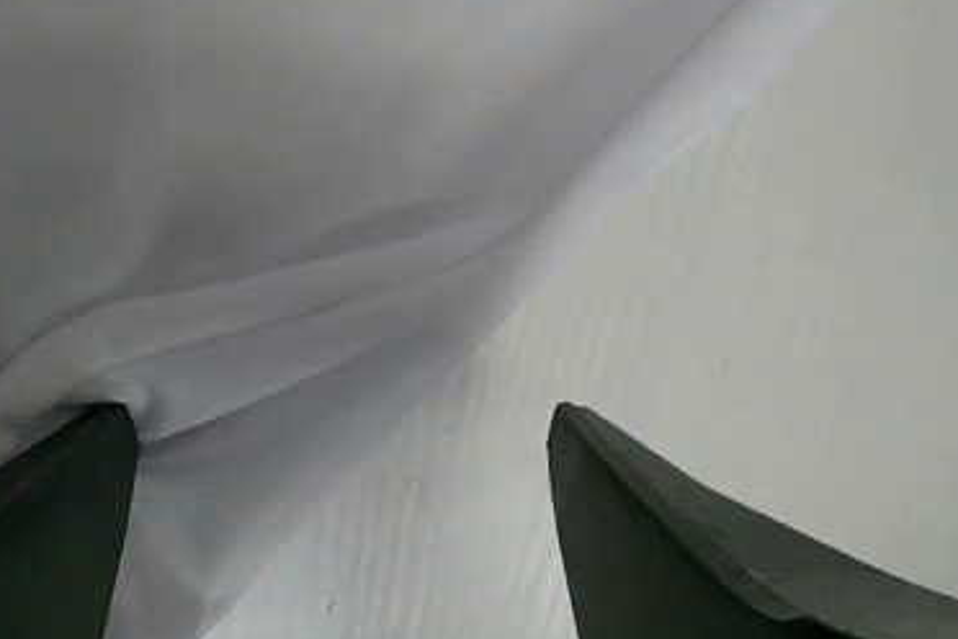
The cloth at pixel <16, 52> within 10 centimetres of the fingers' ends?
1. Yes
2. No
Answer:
1
